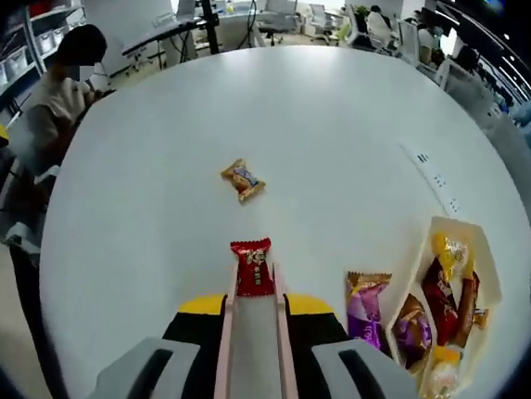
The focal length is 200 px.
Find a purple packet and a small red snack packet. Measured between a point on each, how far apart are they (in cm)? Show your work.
Purple packet: at (365, 308), depth ≈ 11.2 cm
Small red snack packet: at (253, 264), depth ≈ 14.3 cm
Difference across the image ≈ 8.7 cm
Depth difference = 14.3 - 11.2 = 3.1 cm
Total distance = √(difference across the image² + depth difference²) = √(8.7² + 3.1²) = 9.2 cm
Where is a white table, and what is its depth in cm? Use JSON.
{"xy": [234, 95], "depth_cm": 27.7}
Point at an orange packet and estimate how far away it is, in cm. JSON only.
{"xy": [242, 179], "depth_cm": 18.3}
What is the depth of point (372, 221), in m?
0.163
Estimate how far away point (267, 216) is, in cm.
17.1
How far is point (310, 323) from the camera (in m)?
0.068
